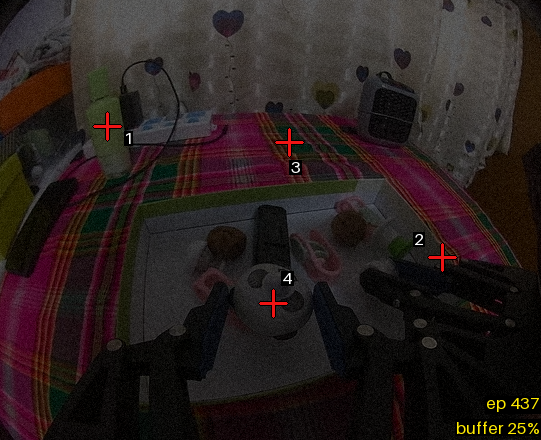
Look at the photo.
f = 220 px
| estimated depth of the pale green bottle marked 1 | 8.0 in. |
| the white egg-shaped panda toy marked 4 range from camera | 4.2 in. |
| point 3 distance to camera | 13.3 in. |
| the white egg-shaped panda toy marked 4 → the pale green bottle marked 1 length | 10.8 in. |
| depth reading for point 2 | 5.7 in. |
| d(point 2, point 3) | 10.7 in. |
